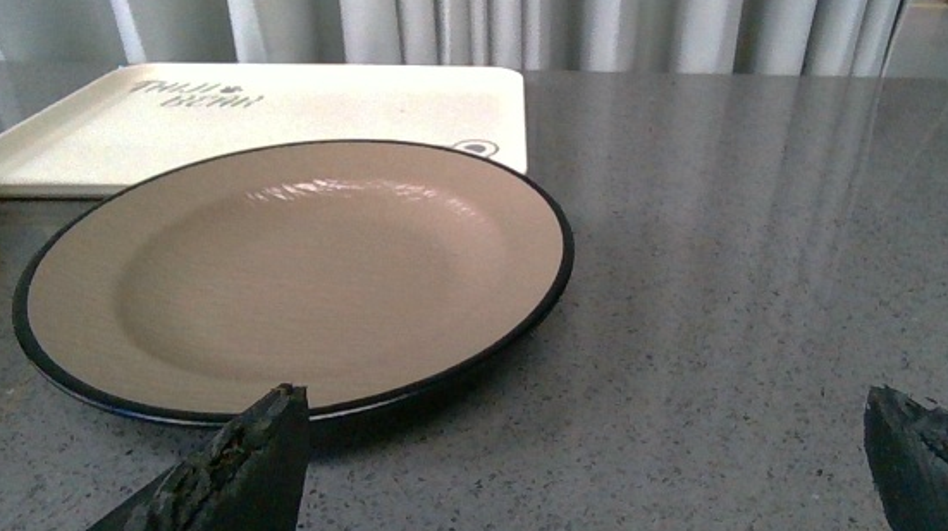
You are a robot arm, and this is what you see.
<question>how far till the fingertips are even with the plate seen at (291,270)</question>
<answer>20.8 cm</answer>
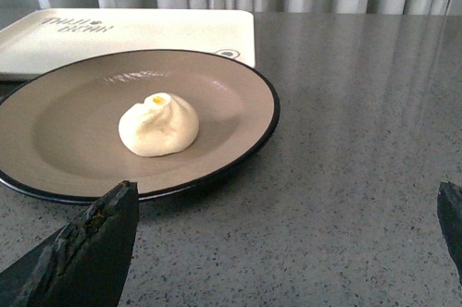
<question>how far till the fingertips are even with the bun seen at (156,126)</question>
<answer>14.6 cm</answer>
